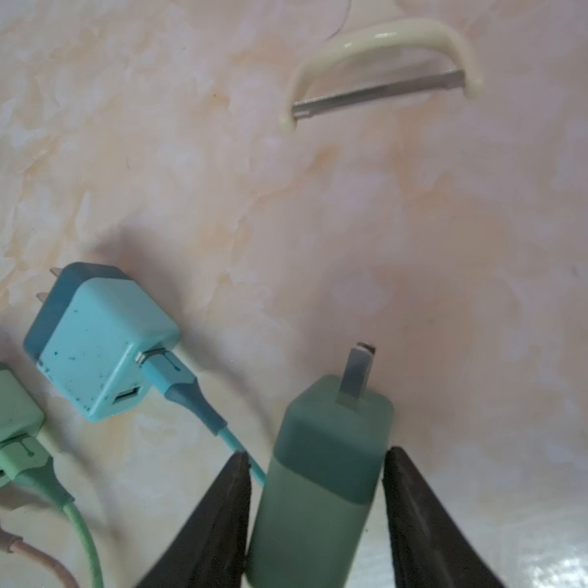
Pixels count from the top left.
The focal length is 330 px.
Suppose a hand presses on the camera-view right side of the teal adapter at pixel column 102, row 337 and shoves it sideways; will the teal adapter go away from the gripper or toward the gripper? Away from the gripper.
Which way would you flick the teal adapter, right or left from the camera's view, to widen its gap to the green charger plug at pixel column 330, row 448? Left.
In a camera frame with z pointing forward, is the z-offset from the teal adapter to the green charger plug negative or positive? Negative.
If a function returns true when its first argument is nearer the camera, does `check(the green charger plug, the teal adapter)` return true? Yes.
